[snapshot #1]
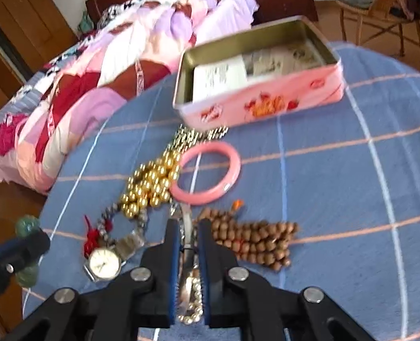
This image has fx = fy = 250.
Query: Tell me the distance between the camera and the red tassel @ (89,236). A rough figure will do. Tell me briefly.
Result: Roughly 243mm.
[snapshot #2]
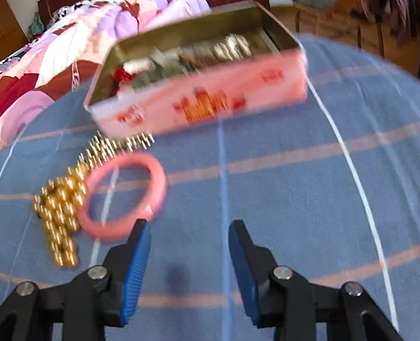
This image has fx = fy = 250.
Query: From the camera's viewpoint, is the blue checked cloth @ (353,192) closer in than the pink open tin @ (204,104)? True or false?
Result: true
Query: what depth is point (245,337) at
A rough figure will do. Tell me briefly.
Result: 105mm.
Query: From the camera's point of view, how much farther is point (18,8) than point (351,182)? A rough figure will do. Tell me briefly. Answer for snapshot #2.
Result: Something like 1851mm.
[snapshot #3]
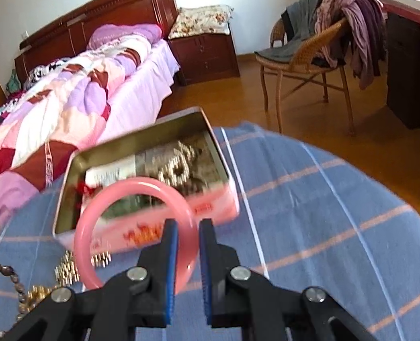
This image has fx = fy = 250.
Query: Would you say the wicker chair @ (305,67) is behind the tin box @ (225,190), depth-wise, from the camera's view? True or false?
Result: true
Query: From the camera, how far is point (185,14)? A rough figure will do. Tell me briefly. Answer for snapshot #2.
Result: Maybe 1315mm.
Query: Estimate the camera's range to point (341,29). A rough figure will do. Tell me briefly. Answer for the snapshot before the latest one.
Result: Roughly 1043mm from the viewpoint.
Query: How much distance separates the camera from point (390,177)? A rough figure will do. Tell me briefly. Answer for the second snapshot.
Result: I'd estimate 138mm.
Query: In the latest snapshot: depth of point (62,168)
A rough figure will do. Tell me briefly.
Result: That's 620mm.
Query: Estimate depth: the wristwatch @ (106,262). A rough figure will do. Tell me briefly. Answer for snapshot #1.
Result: It's roughly 207mm from the lens.
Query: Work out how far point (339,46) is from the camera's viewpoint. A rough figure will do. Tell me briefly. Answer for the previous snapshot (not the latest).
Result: Estimated at 241mm.
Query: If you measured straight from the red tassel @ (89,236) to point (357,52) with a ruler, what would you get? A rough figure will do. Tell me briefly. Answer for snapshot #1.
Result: 425mm or so.
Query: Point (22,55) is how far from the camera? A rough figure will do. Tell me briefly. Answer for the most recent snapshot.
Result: The camera is 2014mm from point (22,55).
